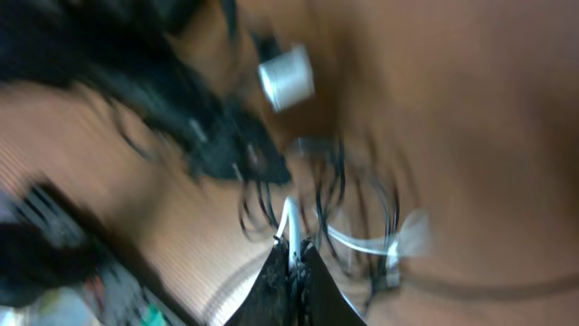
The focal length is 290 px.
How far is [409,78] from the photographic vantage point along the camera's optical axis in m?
0.383

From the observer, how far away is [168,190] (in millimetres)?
437

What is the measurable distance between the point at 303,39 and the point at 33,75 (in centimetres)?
35.1

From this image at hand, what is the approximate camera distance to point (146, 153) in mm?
465

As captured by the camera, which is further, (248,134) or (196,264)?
(196,264)

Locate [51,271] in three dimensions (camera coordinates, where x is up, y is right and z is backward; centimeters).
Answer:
(-13.3, -28.6, -35.3)

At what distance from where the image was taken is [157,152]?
0.459 metres

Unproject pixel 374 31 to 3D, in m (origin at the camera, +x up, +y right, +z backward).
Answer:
(0.184, 0.125, -0.413)

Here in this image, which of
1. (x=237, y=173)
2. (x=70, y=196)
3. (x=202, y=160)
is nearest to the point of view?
(x=202, y=160)

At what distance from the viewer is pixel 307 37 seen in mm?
439

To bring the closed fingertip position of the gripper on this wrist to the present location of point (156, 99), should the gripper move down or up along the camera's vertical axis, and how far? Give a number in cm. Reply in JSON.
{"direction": "up", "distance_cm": 8.2}

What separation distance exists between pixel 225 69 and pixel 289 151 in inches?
6.96

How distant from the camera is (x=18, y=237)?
0.337m

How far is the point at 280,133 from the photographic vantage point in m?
0.412

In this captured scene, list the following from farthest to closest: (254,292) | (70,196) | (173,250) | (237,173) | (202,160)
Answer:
1. (70,196)
2. (173,250)
3. (237,173)
4. (202,160)
5. (254,292)

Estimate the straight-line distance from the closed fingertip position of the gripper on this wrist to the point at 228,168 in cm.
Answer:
16.9

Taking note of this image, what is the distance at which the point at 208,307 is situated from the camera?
0.379 m

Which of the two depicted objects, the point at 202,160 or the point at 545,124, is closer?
the point at 202,160

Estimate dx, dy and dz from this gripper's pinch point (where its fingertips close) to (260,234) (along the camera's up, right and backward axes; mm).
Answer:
(-60, -35, -290)

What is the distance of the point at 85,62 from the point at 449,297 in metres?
0.388

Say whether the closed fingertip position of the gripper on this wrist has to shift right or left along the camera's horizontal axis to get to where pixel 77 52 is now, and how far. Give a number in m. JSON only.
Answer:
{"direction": "left", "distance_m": 0.126}

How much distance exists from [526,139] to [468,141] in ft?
0.196

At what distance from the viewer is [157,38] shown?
0.215m

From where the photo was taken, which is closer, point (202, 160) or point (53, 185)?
point (202, 160)

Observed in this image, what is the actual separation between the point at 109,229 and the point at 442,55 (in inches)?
21.18

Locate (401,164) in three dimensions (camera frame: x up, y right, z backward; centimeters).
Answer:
(-0.3, 14.0, -35.9)

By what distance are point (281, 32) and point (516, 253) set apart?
41.5 cm
